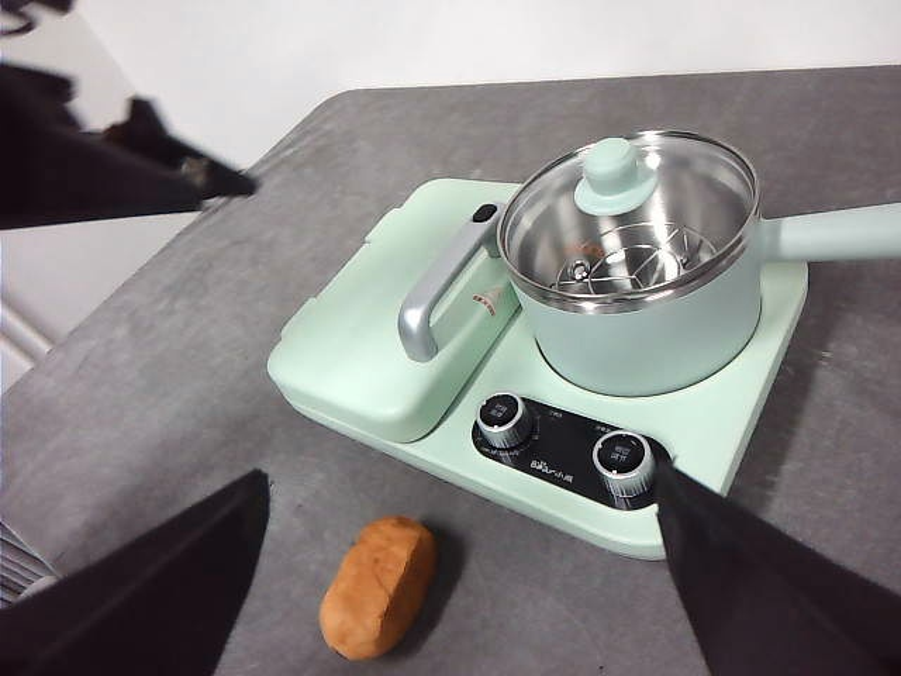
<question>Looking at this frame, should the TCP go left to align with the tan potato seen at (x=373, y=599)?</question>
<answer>Yep</answer>
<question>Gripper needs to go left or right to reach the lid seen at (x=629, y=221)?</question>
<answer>Right</answer>
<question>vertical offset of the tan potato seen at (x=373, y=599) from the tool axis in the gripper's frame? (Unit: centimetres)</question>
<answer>21.6 cm down</answer>
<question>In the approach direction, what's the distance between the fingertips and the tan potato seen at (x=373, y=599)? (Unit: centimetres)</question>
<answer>19.8 cm</answer>
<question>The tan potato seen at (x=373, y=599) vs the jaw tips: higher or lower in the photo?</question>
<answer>Lower</answer>
